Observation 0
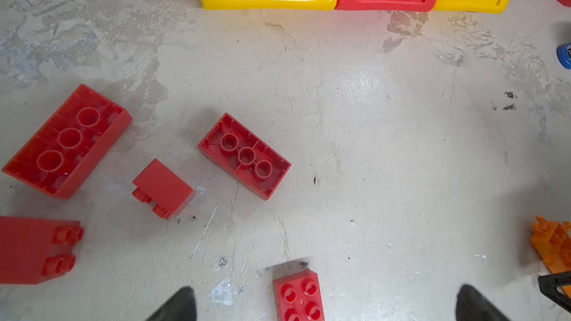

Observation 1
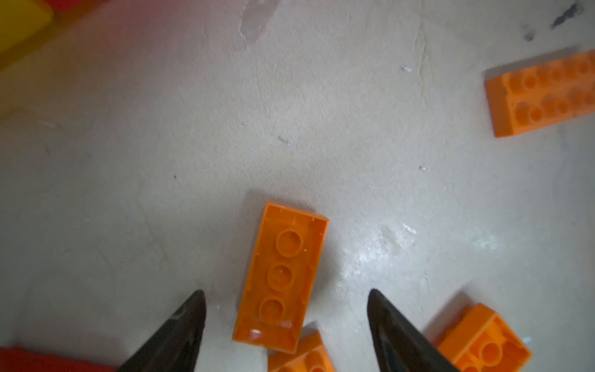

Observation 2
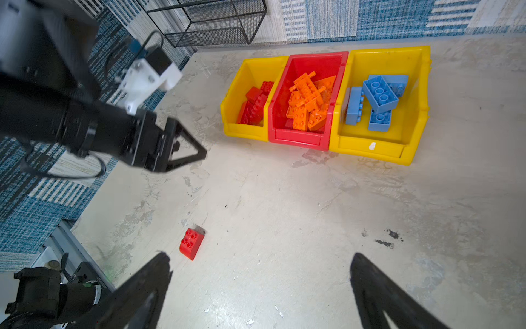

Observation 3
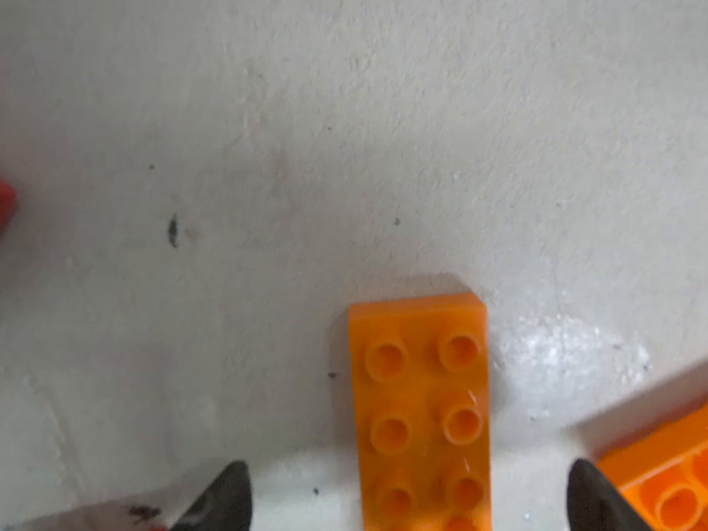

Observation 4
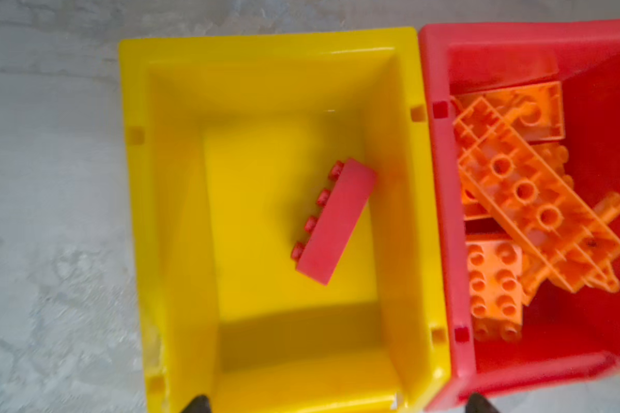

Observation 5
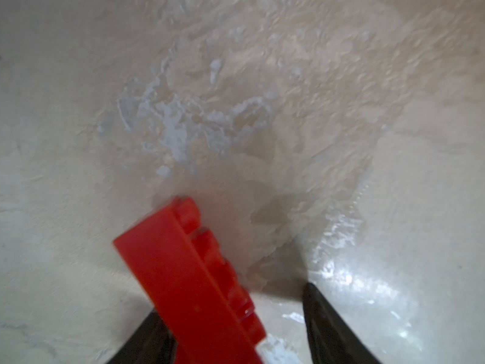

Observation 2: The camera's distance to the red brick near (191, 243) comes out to 36 centimetres.
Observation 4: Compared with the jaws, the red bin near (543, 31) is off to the right.
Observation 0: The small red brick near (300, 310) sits 13 centimetres from the gripper's fingertips.
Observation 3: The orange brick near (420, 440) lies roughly 1 centimetre from the fingertips.
